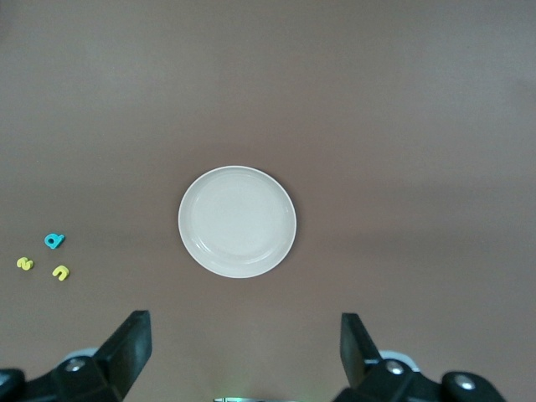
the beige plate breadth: 20cm
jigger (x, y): not in view
